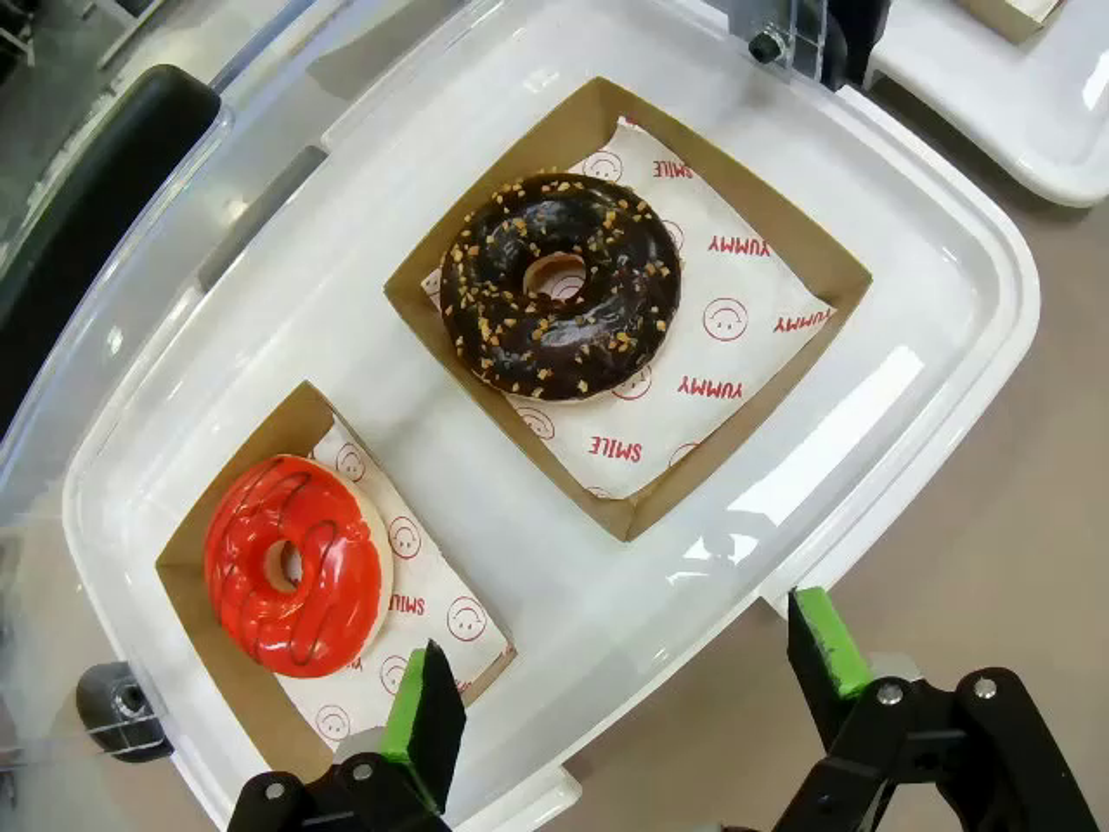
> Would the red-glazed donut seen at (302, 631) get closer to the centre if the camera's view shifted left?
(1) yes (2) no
1
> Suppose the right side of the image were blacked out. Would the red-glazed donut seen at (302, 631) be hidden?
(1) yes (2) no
2
